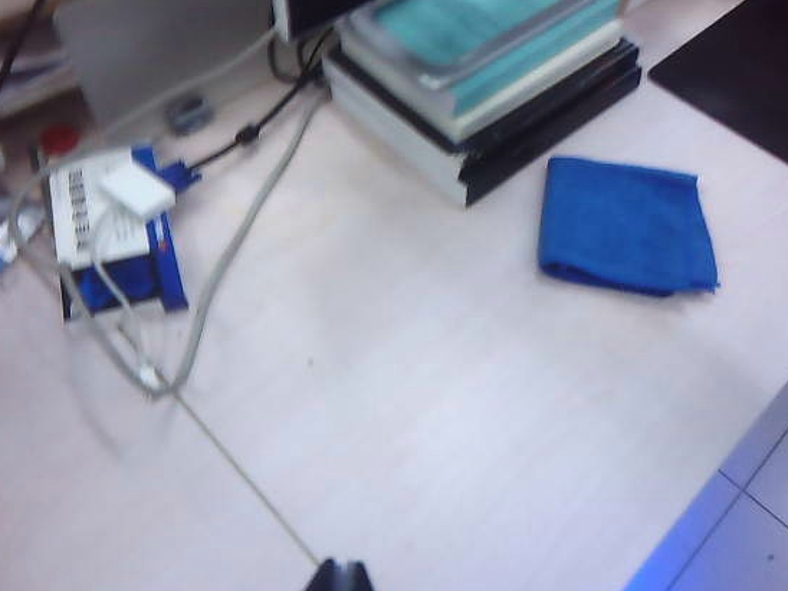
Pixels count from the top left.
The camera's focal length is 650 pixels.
What would you say the width of the rag is?
(A) 0.26 meters
(B) 0.41 meters
(C) 0.16 meters
(D) 0.10 meters
=> C
